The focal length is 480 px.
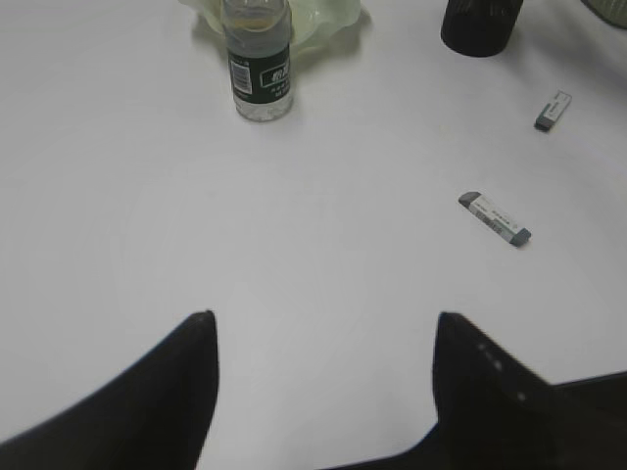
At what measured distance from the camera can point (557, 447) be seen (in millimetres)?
66

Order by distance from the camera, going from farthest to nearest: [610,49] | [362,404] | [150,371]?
[610,49] → [362,404] → [150,371]

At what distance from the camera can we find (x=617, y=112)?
0.497 m

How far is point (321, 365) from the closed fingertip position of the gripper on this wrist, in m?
0.233

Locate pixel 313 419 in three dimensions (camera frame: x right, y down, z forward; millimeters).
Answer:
(-1, 134, 322)

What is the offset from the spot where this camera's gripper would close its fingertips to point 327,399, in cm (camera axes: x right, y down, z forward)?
(0.7, 8.9, 21.0)

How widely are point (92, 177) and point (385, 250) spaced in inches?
10.70

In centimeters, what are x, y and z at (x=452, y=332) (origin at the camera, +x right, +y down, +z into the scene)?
(3.0, 2.5, 10.5)

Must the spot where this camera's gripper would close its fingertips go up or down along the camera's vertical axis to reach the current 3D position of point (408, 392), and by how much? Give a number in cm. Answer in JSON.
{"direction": "down", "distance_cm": 8.4}

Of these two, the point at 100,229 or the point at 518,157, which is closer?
the point at 100,229

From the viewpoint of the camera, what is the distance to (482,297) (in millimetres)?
375

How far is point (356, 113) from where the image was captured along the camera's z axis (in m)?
0.494

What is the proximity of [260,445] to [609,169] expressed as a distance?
390 mm

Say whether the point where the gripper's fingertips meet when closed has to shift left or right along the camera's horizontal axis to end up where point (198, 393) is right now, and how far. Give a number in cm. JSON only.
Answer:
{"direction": "left", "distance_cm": 2.8}

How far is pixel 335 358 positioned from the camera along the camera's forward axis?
1.135ft

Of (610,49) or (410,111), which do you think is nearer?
(410,111)

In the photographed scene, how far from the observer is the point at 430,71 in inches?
21.00

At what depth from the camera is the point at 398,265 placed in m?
0.390

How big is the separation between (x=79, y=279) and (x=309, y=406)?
20.4 centimetres

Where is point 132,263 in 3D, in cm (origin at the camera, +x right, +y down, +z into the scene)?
(-14.6, 3.7, 38.9)

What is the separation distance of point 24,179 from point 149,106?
5.35 inches

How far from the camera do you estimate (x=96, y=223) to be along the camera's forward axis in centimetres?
41.2

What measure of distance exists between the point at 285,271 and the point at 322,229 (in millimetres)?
51

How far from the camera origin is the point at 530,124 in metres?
0.486

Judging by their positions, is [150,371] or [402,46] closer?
[150,371]

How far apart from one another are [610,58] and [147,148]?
0.516m

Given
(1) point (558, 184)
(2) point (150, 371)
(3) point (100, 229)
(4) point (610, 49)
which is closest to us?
(2) point (150, 371)
